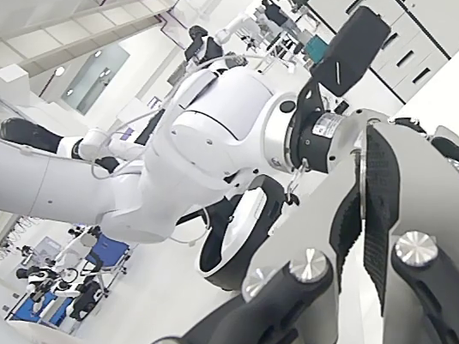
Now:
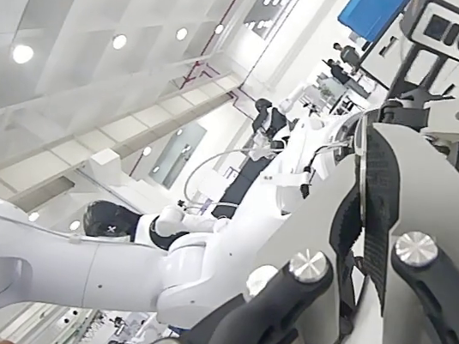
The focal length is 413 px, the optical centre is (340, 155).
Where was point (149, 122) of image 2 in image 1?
[63, 39]
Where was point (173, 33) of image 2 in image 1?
out of view
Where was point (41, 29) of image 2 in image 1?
out of view
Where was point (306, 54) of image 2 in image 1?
out of view
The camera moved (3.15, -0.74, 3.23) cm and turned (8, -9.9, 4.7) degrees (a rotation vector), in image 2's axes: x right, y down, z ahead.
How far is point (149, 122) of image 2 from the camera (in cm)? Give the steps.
Same point in image 1: (63, 39)
Lens distortion: too large to triangulate
Depth ≈ 603.7 cm
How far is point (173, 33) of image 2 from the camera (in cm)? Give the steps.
Same point in image 1: out of view, so can't triangulate
Depth ≈ 607.6 cm
